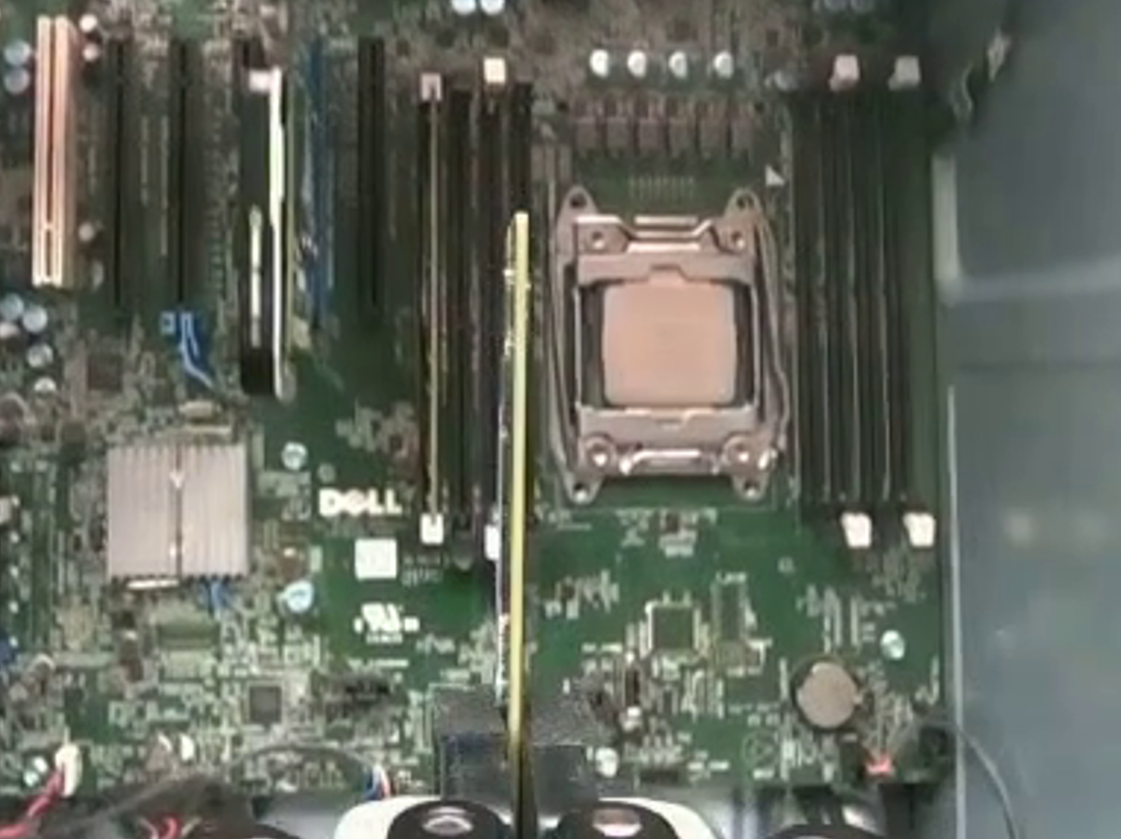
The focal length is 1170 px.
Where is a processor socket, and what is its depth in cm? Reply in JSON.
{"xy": [664, 300], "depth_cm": 37.8}
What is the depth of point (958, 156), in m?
0.381
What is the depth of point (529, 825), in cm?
13.2
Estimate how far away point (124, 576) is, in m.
0.366
